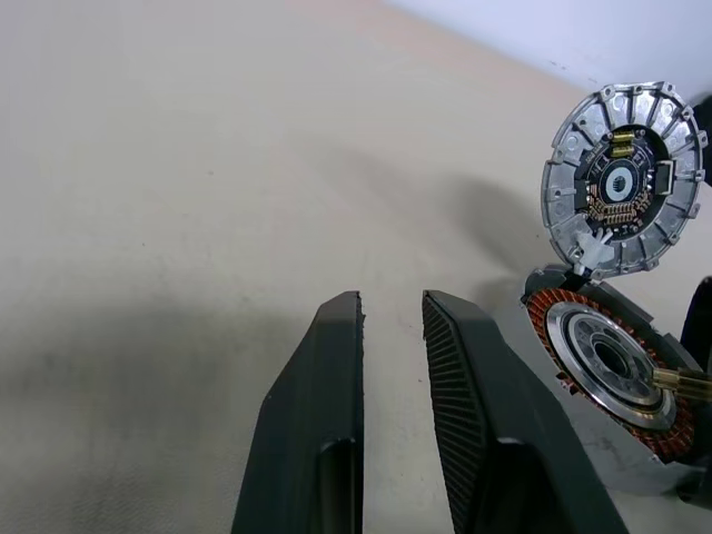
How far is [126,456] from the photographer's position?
0.10 m

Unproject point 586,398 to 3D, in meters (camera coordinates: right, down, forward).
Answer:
(0.081, 0.044, 0.151)

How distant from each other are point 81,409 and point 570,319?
0.564 feet

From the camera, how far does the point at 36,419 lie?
0.10m

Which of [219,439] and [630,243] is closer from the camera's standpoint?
[219,439]

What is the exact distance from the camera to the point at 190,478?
106 millimetres

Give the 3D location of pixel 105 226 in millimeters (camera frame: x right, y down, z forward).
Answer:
(-85, -16, 147)

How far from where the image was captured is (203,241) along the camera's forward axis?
0.16 m

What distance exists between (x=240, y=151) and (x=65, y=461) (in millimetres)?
151

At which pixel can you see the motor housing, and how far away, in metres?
(607, 373), 0.162 metres

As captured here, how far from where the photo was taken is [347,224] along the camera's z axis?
20.3 cm

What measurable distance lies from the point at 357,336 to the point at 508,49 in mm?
676

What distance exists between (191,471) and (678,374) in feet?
0.58

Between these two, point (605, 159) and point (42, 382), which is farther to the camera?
point (605, 159)

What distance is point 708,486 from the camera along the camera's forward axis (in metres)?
0.14

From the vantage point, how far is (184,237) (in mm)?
158

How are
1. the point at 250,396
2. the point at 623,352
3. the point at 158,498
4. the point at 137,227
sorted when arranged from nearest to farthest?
1. the point at 158,498
2. the point at 250,396
3. the point at 137,227
4. the point at 623,352

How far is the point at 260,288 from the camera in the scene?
0.16 m
